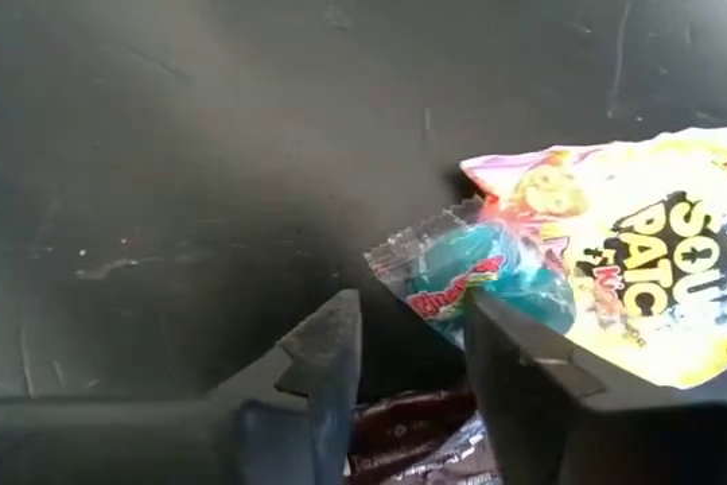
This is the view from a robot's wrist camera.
<question>To help a person at the camera spot the blue sweet near (485,275), should I tell them it's right or left of the yellow packet near (650,256)?
1. left
2. right</question>
<answer>1</answer>
<question>To crop away whatever lies beyond the blue sweet near (485,275), on the side opposite the yellow packet near (650,256), which edge of the image would you trim, right or left?
1. right
2. left</question>
<answer>2</answer>
